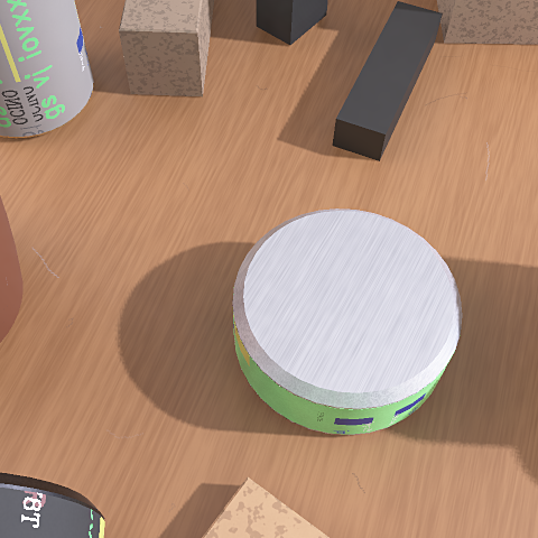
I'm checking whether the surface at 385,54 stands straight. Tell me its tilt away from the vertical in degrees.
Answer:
90
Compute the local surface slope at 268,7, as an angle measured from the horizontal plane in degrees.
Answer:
90
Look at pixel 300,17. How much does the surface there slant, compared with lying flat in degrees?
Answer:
90
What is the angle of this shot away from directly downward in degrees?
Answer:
32
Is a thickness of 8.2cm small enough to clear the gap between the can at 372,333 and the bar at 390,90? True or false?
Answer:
false
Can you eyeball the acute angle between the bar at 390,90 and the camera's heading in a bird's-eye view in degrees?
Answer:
22
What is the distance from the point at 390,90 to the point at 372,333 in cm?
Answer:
14.0
